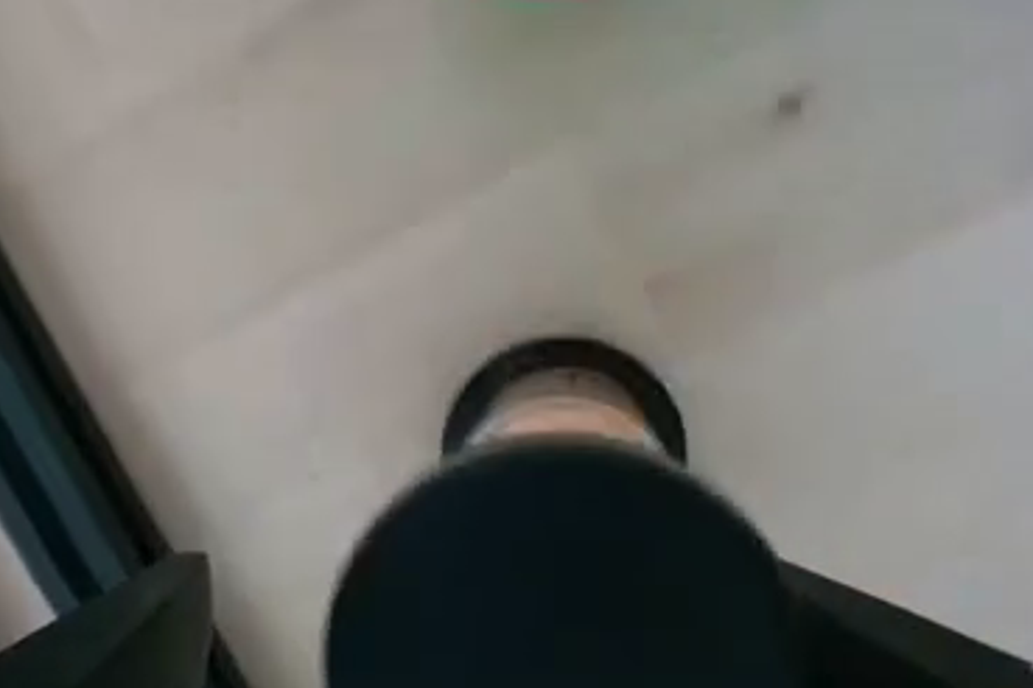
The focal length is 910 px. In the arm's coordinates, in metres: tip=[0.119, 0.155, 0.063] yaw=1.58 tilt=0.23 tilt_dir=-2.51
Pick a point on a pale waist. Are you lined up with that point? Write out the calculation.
Pale waist: at (561, 588)
Where the gripper would land: (466, 584)
Gap right in the image ≈ 0.010 m
Gap up in the image ≈ 0.009 m
Image right, in the arm's axes = (cos(yaw), sin(yaw)) = (cos(1.58), sin(1.58)) = (-0.009, 1.000)
Image up, in the arm's axes = (-sin(yaw), cos(yaw)) = (-1.000, -0.009)
Move = gap right × image right + gap up × image up = 0.010 × (-0.009, 1.000) + 0.009 × (-1.000, -0.009) = (-0.009, 0.010) m
New position = tip + move = (0.119, 0.155) + (-0.009, 0.010) = (0.110, 0.165) m
Distance to move = √((-0.009)² + 0.010²) = 0.013 m
Lined up (within 0.02 m)? 0.013 < 0.02, so yes
